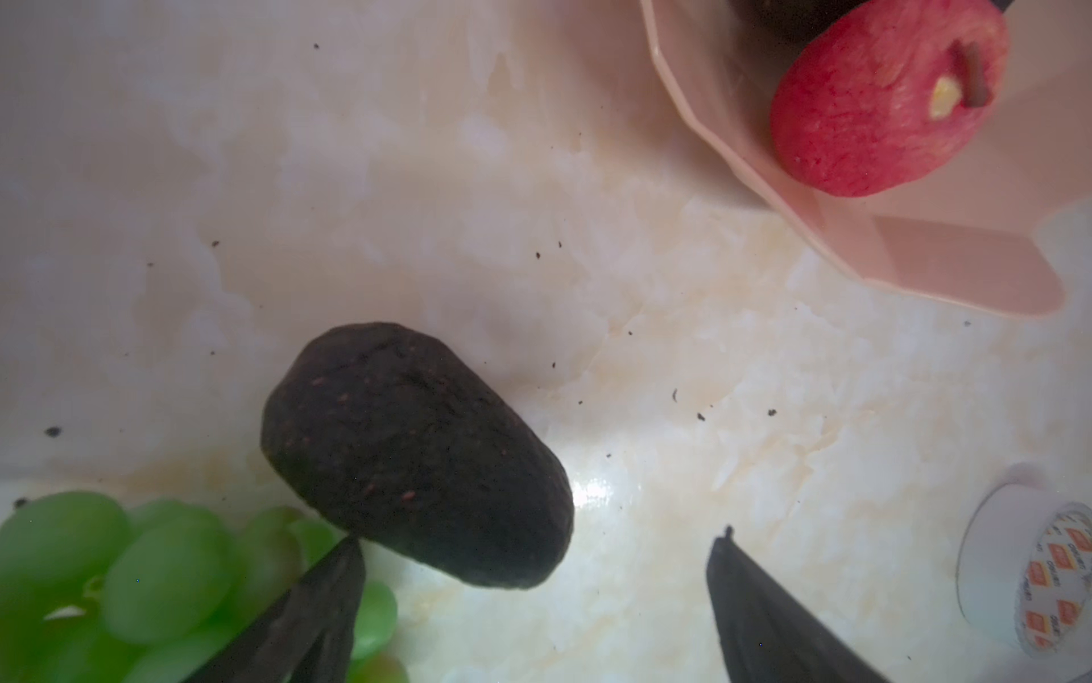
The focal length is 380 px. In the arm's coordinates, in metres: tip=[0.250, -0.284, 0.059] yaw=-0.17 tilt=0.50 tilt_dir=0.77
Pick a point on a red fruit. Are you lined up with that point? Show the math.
Red fruit: at (885, 95)
Going straight down, the gripper lands at: (520, 543)
Error right in the image: about 0.097 m
Error up in the image: about 0.111 m
Image right, in the arm's axes = (cos(yaw), sin(yaw)) = (cos(-0.17), sin(-0.17)) = (0.986, -0.169)
Image up, in the arm's axes = (-sin(yaw), cos(yaw)) = (0.169, 0.986)
Move = error right * image right + error up * image up = 0.097 * (0.986, -0.169) + 0.111 * (0.169, 0.986) = (0.114, 0.093) m
New position = tip + move = (0.250, -0.284) + (0.114, 0.093) = (0.364, -0.191) m
Distance to move = sqrt(0.114^2 + 0.093^2) = 0.147 m
Lined up (within 0.02 m)? 0.147 >= 0.02, so no
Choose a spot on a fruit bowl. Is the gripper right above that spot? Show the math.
Fruit bowl: at (934, 238)
Going straight down, the gripper lands at: (520, 543)
Error right in the image: about 0.156 m
Error up in the image: about 0.082 m
Image right, in the arm's axes = (cos(yaw), sin(yaw)) = (cos(-0.17), sin(-0.17)) = (0.986, -0.169)
Image up, in the arm's axes = (-sin(yaw), cos(yaw)) = (0.169, 0.986)
Move = error right * image right + error up * image up = 0.156 * (0.986, -0.169) + 0.082 * (0.169, 0.986) = (0.168, 0.054) m
New position = tip + move = (0.250, -0.284) + (0.168, 0.054) = (0.418, -0.230) m
Distance to move = sqrt(0.168^2 + 0.054^2) = 0.176 m
Lined up (within 0.02 m)? 0.176 >= 0.02, so no
